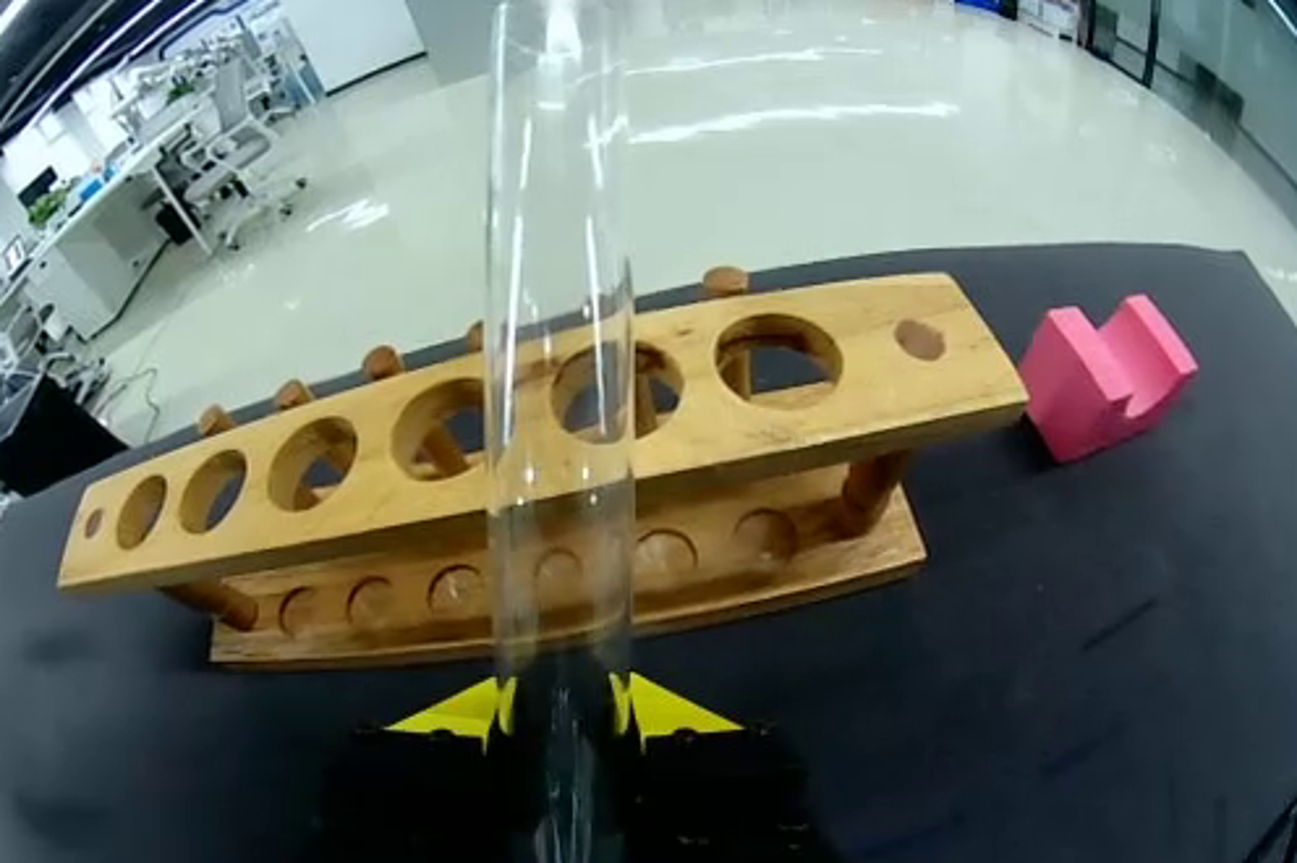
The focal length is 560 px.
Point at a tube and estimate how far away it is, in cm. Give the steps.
Position in the image: (558, 283)
Endpoints: (489, 499), (630, 497)
Span in the image = √((630 − 489)² + (499 − 497)²) = 141 px
True span ≈ 2.0 cm
Depth = focal length × true span / span in the image = 560 × 2.0 / 141 = 7.9 cm
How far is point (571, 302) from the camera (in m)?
0.08
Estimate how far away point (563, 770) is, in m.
0.08
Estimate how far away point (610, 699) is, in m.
0.08
